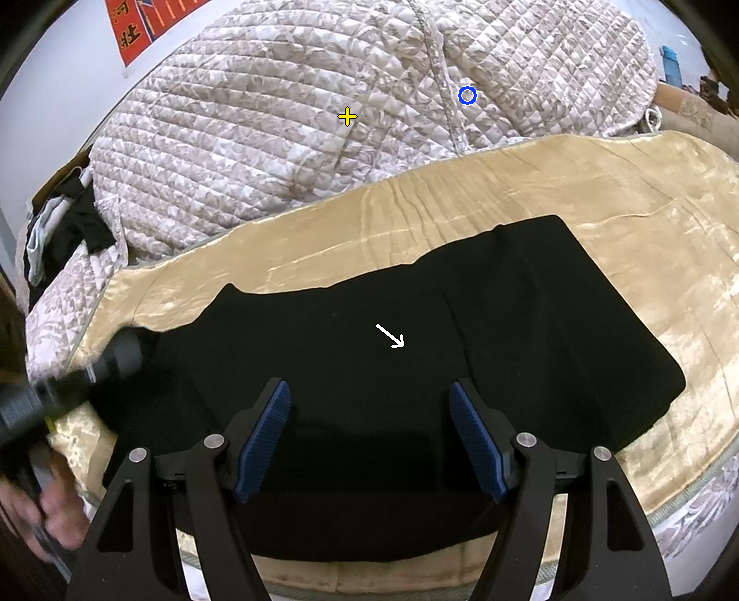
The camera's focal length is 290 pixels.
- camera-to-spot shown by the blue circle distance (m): 0.363
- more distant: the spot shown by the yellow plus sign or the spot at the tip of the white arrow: spot shown by the yellow plus sign
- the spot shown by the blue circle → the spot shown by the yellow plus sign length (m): 0.212
